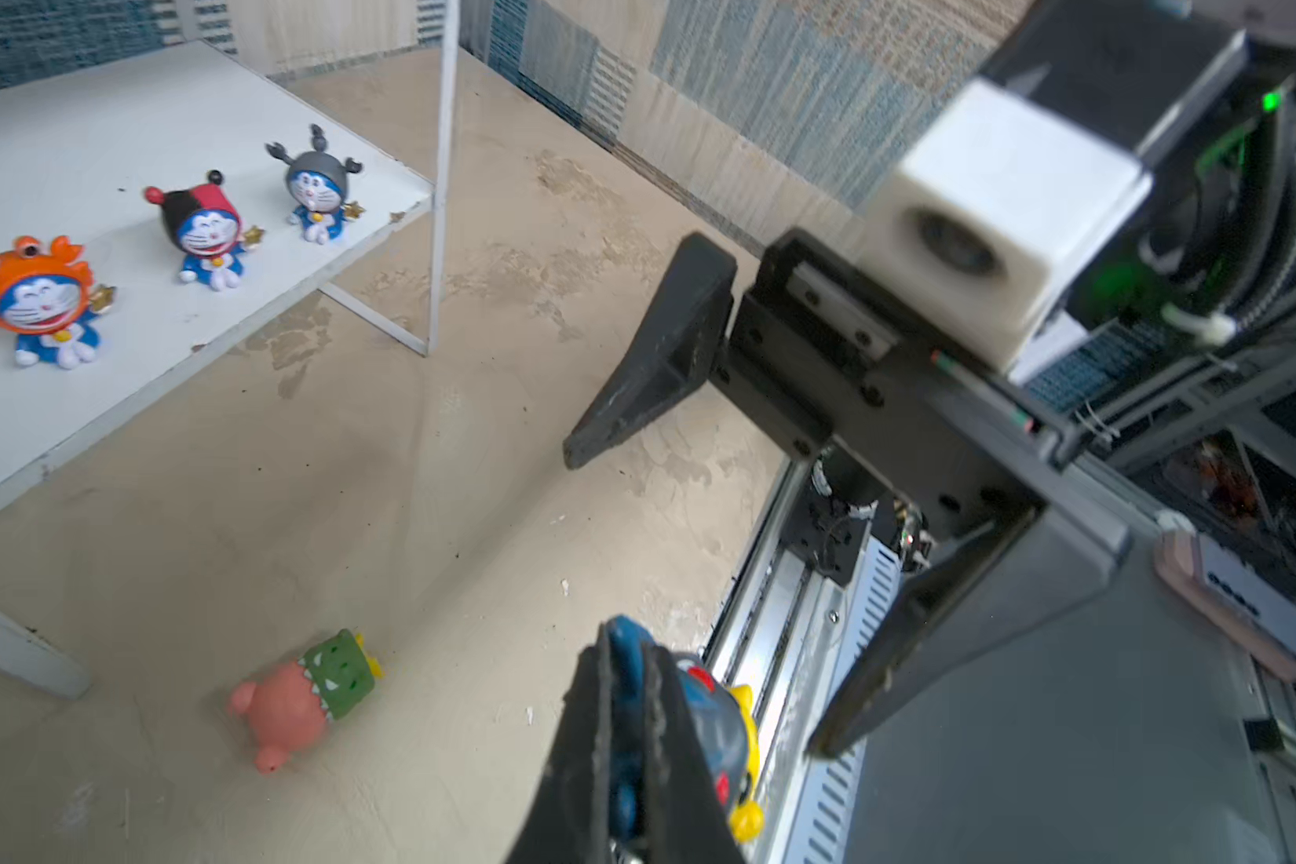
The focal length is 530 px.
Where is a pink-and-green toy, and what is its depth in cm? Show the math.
Position in the image: (303, 698)
Opposite edges: (285, 662), (326, 730)
Apparent span = sqrt((326 - 285)**2 + (730 - 662)**2) = 79 px
Real span ~ 4.1 cm
Depth = focal length * real span / apparent span = 530 * 4.1 / 79 = 27.5 cm
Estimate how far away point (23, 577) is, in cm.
30.3
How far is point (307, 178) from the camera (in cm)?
27.4
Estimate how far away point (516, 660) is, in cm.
36.1
